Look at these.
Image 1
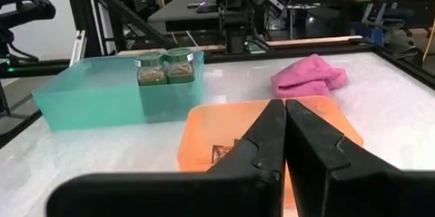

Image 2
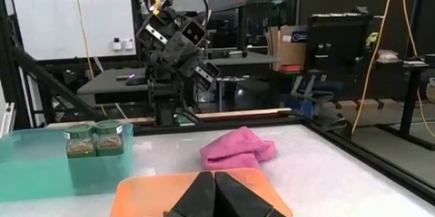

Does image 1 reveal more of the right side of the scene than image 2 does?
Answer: no
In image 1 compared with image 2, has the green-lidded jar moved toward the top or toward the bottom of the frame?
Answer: toward the top
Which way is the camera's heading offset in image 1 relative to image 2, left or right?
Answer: left
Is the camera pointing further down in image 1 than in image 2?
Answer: yes
